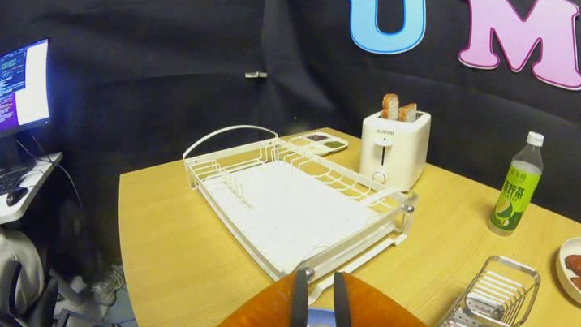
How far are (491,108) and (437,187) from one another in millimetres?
271

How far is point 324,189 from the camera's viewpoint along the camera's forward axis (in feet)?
1.746

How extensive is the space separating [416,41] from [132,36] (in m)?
0.923

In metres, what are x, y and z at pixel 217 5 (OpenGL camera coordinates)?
(-0.311, 0.705, -0.836)

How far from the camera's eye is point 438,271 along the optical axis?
0.984 ft

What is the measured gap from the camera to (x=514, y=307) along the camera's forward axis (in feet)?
0.602

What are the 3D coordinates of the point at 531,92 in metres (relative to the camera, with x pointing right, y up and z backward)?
(0.551, 0.199, -0.406)

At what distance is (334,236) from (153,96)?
83.8cm

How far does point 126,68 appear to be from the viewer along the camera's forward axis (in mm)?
750

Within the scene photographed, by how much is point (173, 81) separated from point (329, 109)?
1.940ft

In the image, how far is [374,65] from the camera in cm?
72.3

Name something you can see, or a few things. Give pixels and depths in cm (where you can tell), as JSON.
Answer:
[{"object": "white toaster", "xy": [396, 146], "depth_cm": 46.3}, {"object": "wooden table", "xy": [178, 247], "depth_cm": 38.3}, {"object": "white dish rack", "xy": [292, 203], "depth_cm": 49.0}, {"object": "wire basket", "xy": [493, 297]}, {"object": "monitor", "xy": [6, 89]}, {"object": "green bottle", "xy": [516, 186], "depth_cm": 31.3}]

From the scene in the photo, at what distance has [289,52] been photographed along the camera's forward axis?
978 millimetres

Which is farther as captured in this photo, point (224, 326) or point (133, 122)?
point (133, 122)

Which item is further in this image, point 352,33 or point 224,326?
point 352,33

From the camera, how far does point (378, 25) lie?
25.89 inches

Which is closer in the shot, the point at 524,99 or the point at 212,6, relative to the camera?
the point at 524,99

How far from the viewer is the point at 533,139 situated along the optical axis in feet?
0.924
